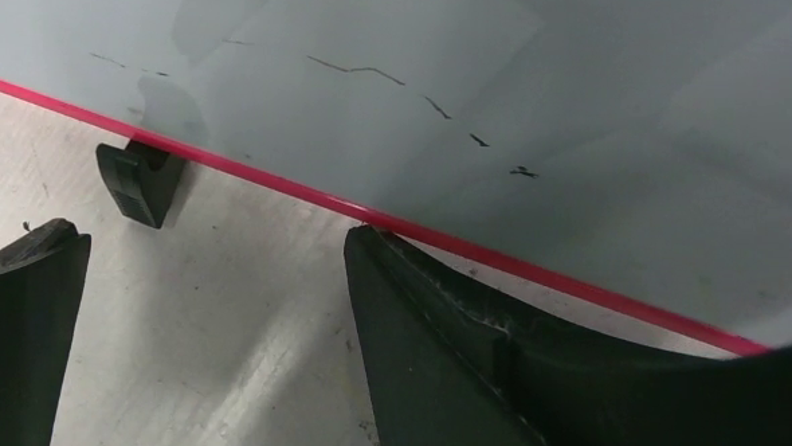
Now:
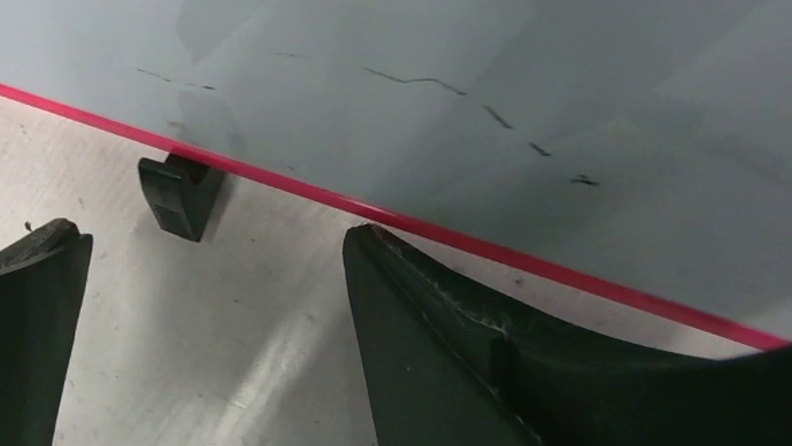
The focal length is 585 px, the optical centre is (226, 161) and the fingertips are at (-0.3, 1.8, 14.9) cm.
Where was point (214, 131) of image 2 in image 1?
[174, 118]
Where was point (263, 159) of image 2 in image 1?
[224, 147]
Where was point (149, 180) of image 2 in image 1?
[111, 167]
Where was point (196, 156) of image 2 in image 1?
[155, 143]
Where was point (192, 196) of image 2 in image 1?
[151, 183]
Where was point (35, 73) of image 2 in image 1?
[2, 59]
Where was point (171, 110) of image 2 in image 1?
[131, 97]
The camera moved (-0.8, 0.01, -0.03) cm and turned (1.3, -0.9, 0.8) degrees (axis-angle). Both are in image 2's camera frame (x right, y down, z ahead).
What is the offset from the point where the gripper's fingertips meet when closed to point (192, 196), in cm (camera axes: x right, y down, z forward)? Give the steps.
Same point in image 1: (151, 183)
Lens distortion: small
Without the rotation = (151, 183) rotated by (-1.3, 0.9, -0.8) degrees = (161, 197)
Disparity in x = 161 − 192 = -31 px
Pixels from centre = 161 − 226 = -65 px
Depth = (focal length × move right − pixels from centre × move ahead) / disparity = (585 × (-0.8) − (-65) × (-0.03)) / (-31) = (-468 − 1.95) / (-31) = -469.95 / (-31) = 15.2 cm
Right of the camera = (x − centre x) × depth / focal length = (192 − 226) × 15.2 / 585 = -0.9 cm
Down from the camera = (y − centre y) × depth / focal length = (196 − 161) × 15.2 / 585 = 0.9 cm
From the fingertips = (right, down, depth) − fingertips = (-0.9, 0.9, 15.2) − (-0.3, 1.8, 14.9) = (-0.6, -0.9, 0.3) cm
Between the fingers? maybe
